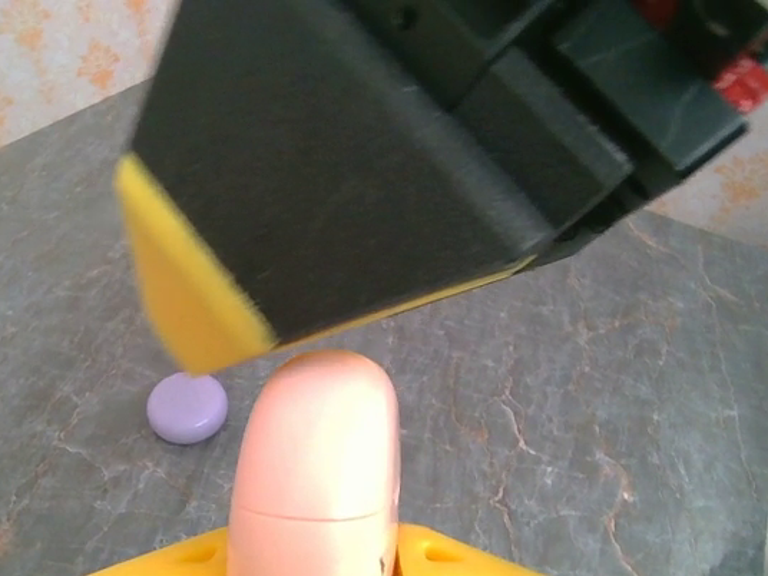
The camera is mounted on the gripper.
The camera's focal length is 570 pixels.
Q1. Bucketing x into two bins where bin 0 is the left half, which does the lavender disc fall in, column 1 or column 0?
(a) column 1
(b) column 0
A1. (b)

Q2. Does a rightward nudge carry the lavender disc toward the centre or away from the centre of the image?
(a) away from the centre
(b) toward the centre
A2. (b)

